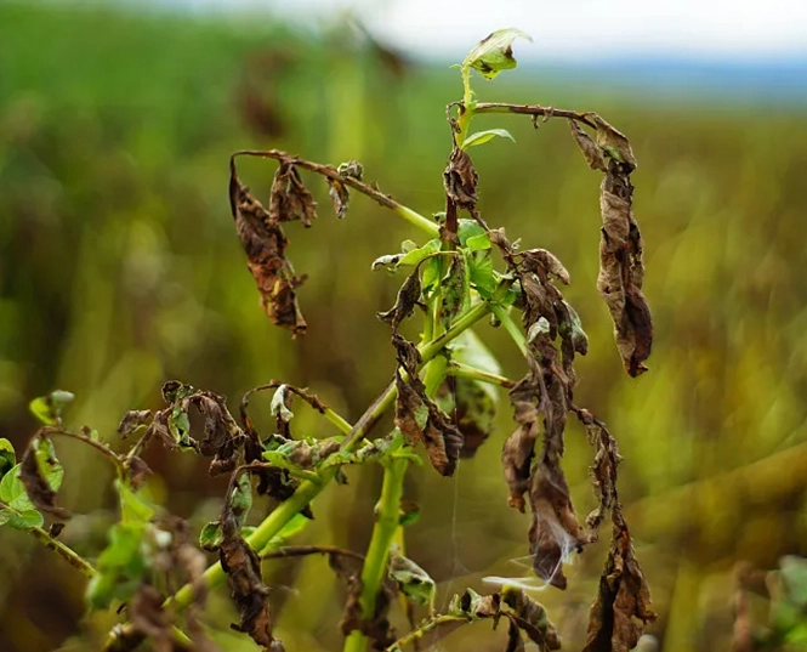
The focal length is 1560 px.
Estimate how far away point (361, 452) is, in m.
0.55
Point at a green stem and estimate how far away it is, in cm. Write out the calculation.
Location: (478, 374)
Endpoints: (448, 366), (515, 385)
Size in the image = sqrt((515 - 448)**2 + (385 - 366)**2) = 70 px
Actual size ~ 2.5 cm
Distance = focal length * actual size / size in the image = 1560 * 2.5 / 70 = 55.7 cm
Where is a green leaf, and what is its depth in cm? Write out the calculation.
Location: (119, 566)
Endpoints: (100, 607), (140, 522)
Size in the image = sqrt((140 - 100)**2 + (607 - 522)**2) = 94 px
Actual size ~ 2.8 cm
Distance = focal length * actual size / size in the image = 1560 * 2.8 / 94 = 46.5 cm
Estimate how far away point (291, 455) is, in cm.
55.6
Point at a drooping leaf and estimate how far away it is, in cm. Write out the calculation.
Location: (624, 270)
Endpoints: (612, 160), (636, 374)
Size in the image = sqrt((636 - 612)**2 + (374 - 160)**2) = 215 px
Actual size ~ 7.7 cm
Distance = focal length * actual size / size in the image = 1560 * 7.7 / 215 = 55.9 cm
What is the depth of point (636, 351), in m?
0.56
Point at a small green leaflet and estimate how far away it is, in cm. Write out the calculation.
Location: (494, 52)
Endpoints: (462, 67), (522, 32)
Size in the image = sqrt((522 - 462)**2 + (67 - 32)**2) = 69 px
Actual size ~ 2.4 cm
Distance = focal length * actual size / size in the image = 1560 * 2.4 / 69 = 54.3 cm
